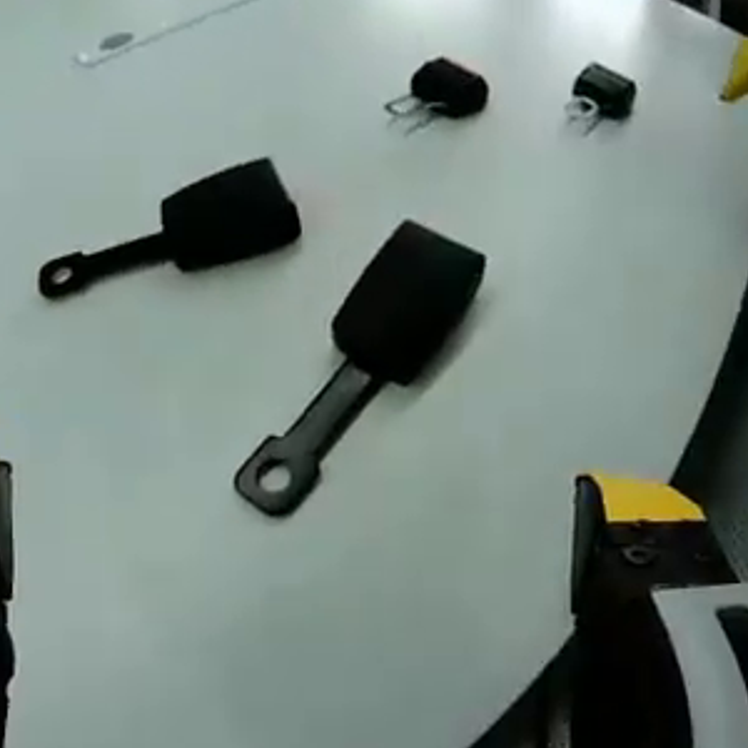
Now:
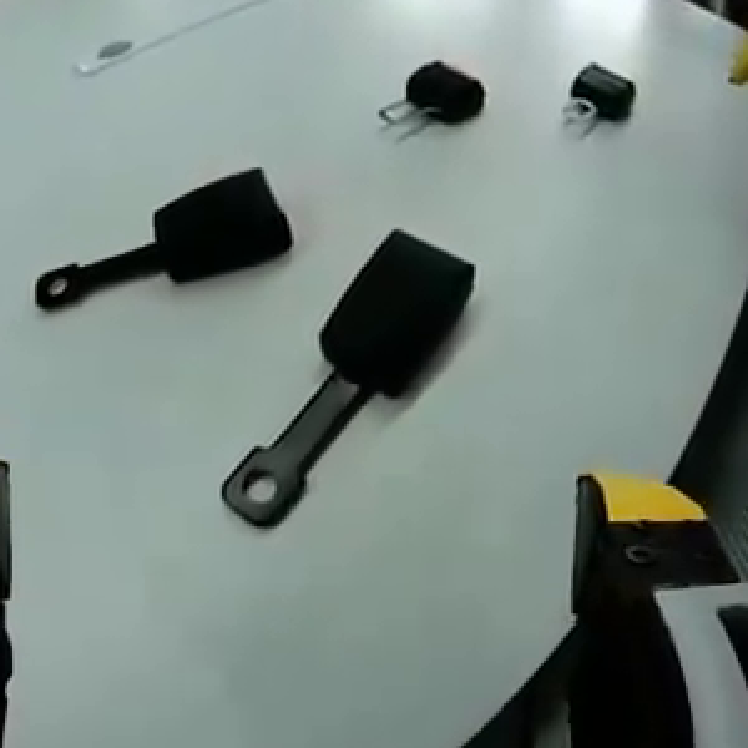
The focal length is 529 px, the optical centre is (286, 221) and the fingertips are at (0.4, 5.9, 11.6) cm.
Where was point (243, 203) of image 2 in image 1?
[251, 192]
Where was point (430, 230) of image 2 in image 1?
[438, 221]
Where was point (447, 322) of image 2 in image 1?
[457, 312]
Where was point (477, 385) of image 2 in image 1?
[485, 377]
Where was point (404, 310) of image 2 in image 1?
[415, 299]
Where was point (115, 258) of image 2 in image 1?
[121, 246]
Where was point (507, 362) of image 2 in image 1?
[514, 355]
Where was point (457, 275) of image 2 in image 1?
[468, 265]
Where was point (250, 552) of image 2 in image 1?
[262, 543]
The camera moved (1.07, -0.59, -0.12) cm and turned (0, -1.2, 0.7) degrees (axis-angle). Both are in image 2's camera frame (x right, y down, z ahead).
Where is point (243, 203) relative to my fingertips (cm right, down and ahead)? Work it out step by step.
Same point in image 1: (251, 192)
Lens distortion: small
Corrected for the turn = (251, 192) rotated by (0, 1.2, -0.7) degrees = (262, 192)
Disparity in x = 262 - 243 = 19 px
Pixels from centre = 262 - 286 = -24 px
Depth = (focal length · move right - pixels from centre · move ahead) / disparity = (529 · 1.07 - (-24) · (-0.12)) / 19 = (566.03 - 2.88) / 19 = 563.15 / 19 = 29.6 cm
Right of the camera = (x - centre x) · depth / focal length = (243 - 286) · 29.6 / 529 = -2.4 cm
Down from the camera = (y - centre y) · depth / focal length = (203 - 221) · 29.6 / 529 = -1.0 cm
From the fingertips = (right, down, depth) - fingertips = (-2.4, -1.0, 29.6) - (0.4, 5.9, 11.6) = (-2.8, -6.9, 18.0) cm
Between the fingers? no
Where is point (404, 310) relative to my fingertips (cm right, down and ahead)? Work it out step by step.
Same point in image 1: (415, 299)
Lens distortion: small
Corrected for the turn = (415, 299) rotated by (0, 1.2, -0.7) degrees = (428, 298)
Disparity in x = 428 - 404 = 24 px
Pixels from centre = 428 - 286 = 142 px
Depth = (focal length · move right - pixels from centre · move ahead) / disparity = (529 · 1.07 - 142 · (-0.12)) / 24 = (566.03 - (-17.04)) / 24 = 583.07 / 24 = 24.3 cm
Right of the camera ≈ 5.6 cm
Down from the camera ≈ 4.2 cm
From the fingertips = (right, down, depth) - fingertips = (5.6, 4.2, 24.3) - (0.4, 5.9, 11.6) = (5.2, -1.7, 12.7) cm
Between the fingers? no
